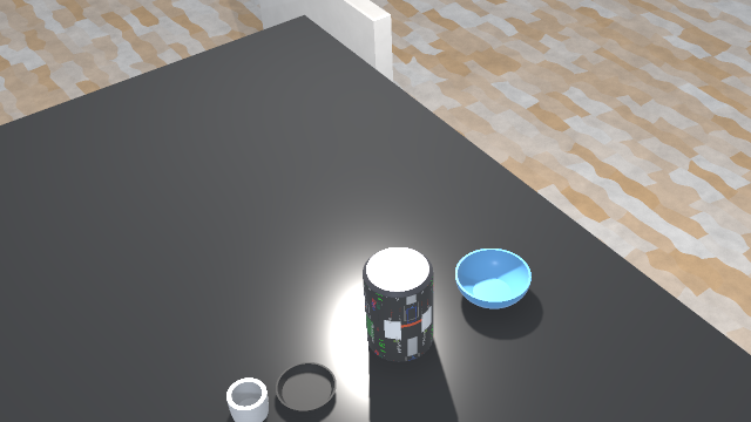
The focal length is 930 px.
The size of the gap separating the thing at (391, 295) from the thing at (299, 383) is 2.1 inches.
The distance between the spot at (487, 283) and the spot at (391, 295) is 7.5 inches.
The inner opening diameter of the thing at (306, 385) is 2.4 inches.
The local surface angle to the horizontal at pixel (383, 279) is 0 deg.
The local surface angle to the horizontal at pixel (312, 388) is 0 deg.
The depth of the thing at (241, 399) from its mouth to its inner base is 1.0 inches.
